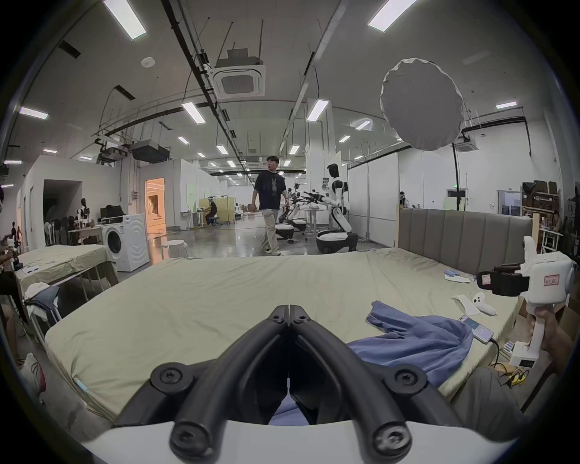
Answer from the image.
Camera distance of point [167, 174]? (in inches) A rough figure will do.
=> Approx. 234 inches
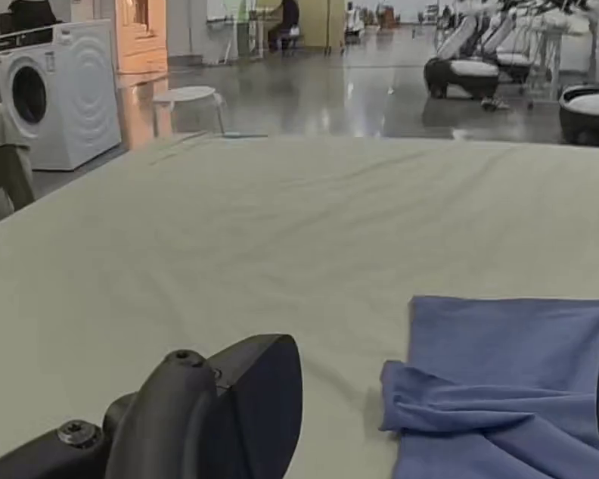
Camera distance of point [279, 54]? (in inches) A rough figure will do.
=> Approx. 297 inches
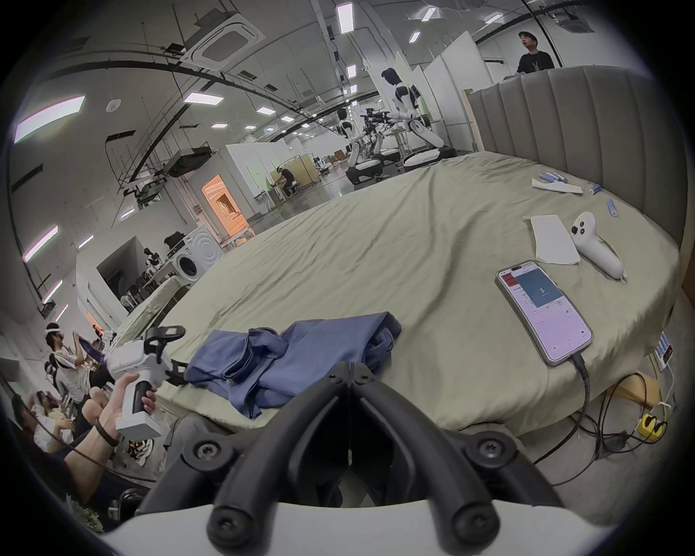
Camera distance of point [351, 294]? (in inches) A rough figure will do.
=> Approx. 14 inches
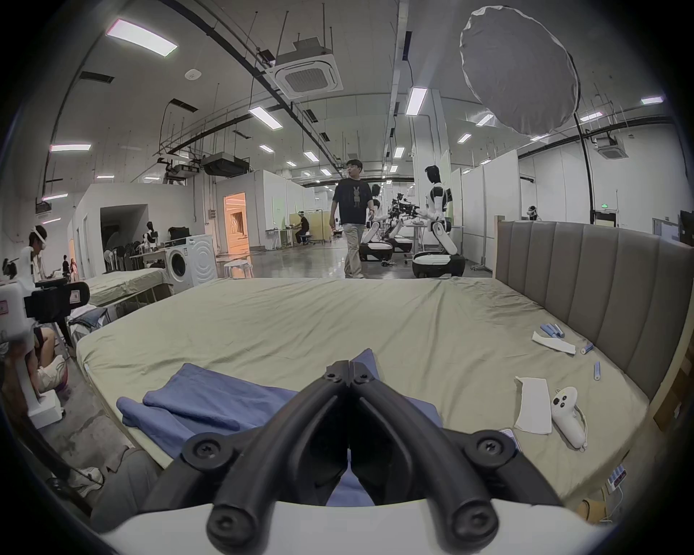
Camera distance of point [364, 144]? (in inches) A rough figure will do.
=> Approx. 299 inches
